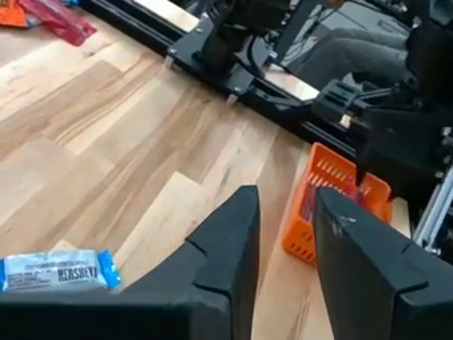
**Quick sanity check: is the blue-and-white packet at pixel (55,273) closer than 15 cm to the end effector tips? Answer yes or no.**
no

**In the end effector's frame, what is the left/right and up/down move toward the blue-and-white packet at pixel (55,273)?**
left: 15.5 cm; down: 15.0 cm

